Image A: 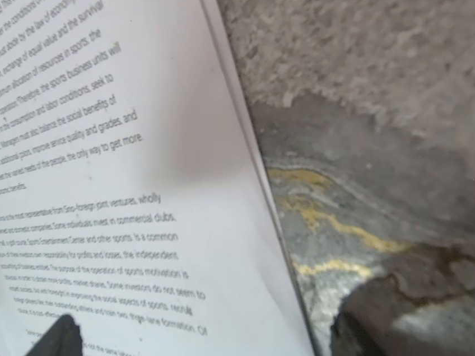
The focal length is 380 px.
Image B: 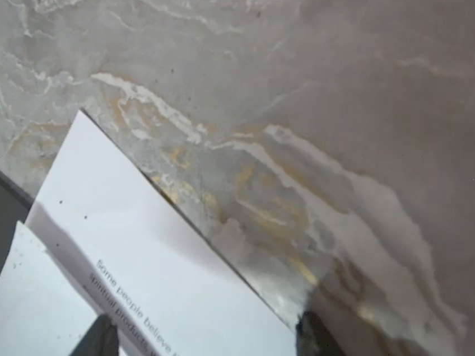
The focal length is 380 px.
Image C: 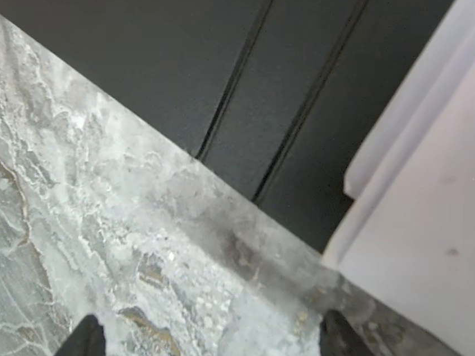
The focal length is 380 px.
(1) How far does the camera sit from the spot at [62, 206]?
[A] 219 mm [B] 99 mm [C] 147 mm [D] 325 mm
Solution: [C] 147 mm
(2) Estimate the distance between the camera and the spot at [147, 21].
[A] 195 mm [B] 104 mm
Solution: [B] 104 mm
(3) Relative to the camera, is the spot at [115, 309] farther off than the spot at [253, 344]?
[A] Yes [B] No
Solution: [A] Yes
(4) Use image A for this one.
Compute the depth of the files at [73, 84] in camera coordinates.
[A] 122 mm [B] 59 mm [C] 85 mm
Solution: [A] 122 mm
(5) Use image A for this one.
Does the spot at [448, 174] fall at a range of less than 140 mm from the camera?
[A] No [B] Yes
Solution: [B] Yes
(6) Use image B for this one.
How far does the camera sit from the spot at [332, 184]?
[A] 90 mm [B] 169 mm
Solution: [A] 90 mm
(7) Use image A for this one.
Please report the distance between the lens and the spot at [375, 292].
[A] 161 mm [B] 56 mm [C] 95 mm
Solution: [C] 95 mm
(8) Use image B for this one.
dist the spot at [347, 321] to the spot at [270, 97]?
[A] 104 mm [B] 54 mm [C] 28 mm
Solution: [B] 54 mm
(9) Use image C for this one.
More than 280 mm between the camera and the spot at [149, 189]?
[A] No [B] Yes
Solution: [A] No
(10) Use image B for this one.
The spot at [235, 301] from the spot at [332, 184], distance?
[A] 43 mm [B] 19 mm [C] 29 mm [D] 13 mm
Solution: [A] 43 mm
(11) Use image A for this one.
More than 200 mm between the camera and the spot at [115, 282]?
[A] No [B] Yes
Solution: [A] No
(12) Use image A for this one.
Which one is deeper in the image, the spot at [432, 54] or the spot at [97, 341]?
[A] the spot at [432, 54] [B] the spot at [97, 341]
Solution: [B] the spot at [97, 341]
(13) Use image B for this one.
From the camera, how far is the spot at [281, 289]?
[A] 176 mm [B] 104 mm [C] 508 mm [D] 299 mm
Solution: [B] 104 mm
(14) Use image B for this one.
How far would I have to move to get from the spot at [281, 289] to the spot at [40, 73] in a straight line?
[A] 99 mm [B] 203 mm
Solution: [A] 99 mm
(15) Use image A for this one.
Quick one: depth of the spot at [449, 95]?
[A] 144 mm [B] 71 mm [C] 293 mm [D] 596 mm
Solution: [B] 71 mm
